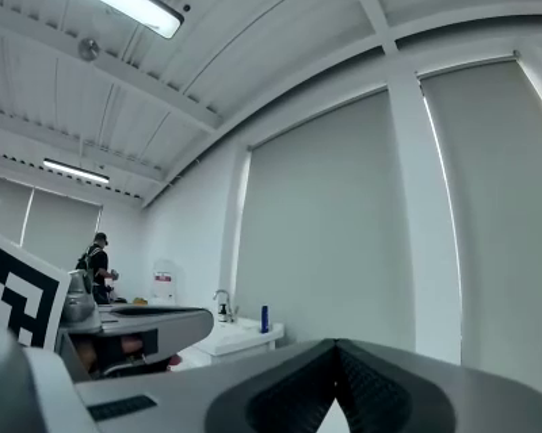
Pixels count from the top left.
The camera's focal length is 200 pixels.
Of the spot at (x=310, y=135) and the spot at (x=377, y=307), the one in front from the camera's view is the spot at (x=377, y=307).
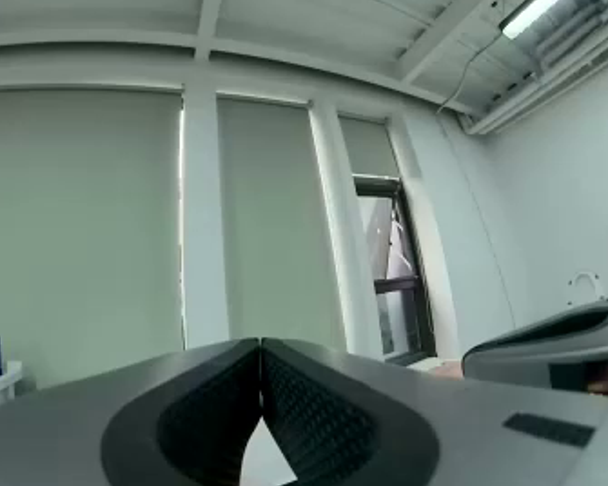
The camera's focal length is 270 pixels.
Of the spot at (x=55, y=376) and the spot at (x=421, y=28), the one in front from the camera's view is the spot at (x=55, y=376).
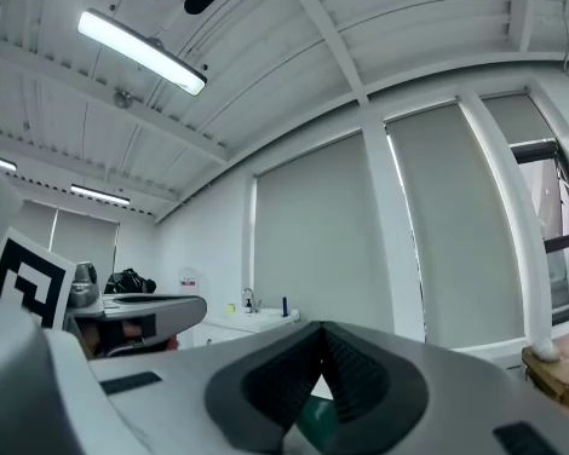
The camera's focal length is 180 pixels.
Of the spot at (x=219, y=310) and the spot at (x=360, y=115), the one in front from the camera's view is the spot at (x=360, y=115).
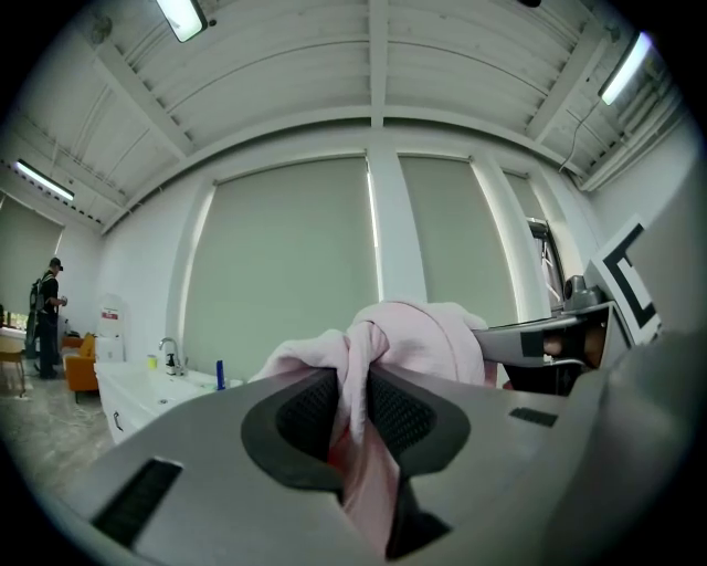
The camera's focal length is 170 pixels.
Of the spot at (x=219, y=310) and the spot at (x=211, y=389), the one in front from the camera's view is the spot at (x=211, y=389).
